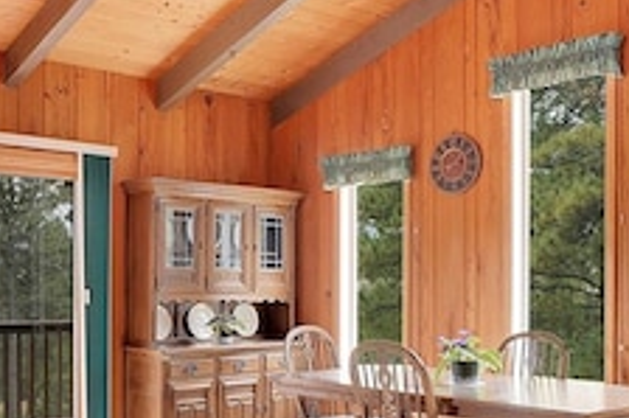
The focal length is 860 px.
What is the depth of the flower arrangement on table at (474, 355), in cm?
430.1
